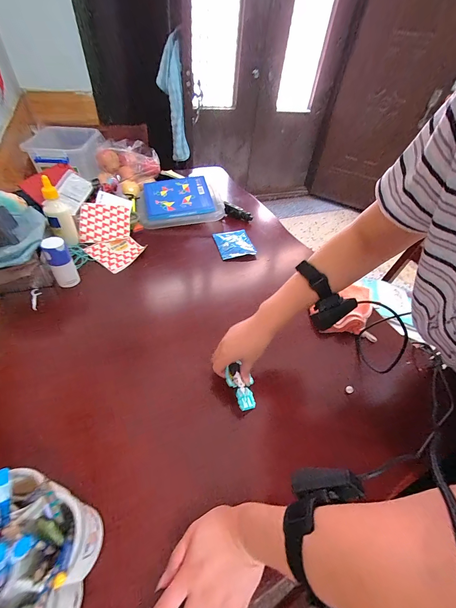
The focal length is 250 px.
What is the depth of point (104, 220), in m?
0.76
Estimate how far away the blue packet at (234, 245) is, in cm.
81.2
